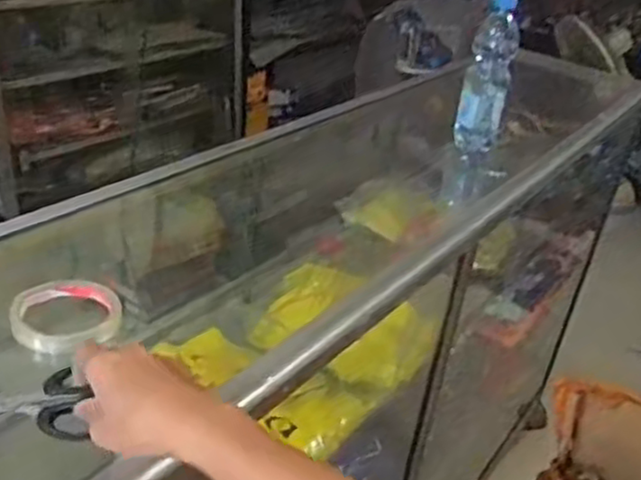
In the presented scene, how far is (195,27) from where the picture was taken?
254.4 cm

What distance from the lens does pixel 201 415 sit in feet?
1.344

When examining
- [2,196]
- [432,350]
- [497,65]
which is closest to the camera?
[432,350]

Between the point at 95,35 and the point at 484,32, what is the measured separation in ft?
4.963

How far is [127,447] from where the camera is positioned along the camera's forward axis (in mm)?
426

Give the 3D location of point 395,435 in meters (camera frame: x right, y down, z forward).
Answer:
(0.115, 0.299, 1.086)

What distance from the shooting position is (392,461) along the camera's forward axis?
110.0 centimetres

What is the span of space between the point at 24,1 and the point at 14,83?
28.3 centimetres

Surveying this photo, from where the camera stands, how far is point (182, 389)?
429 mm

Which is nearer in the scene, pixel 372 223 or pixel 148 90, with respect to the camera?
pixel 372 223

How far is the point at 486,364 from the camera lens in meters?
1.521

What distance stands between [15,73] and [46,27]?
191mm

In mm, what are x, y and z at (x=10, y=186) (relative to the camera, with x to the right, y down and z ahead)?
(-890, -154, 2034)

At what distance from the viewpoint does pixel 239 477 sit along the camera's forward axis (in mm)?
390

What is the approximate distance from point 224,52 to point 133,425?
7.871 feet

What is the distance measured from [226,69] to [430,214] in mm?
1642

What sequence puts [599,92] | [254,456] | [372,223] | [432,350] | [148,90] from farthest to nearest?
[148,90] > [599,92] > [372,223] > [432,350] > [254,456]

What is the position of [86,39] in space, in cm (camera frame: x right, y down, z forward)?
(-72.7, -62.2, 219.5)

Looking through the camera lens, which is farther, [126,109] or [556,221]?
[126,109]

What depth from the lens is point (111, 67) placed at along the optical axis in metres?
2.341

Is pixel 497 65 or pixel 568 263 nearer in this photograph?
pixel 497 65

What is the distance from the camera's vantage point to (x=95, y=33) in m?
2.190

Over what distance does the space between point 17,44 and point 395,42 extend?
48.26 inches
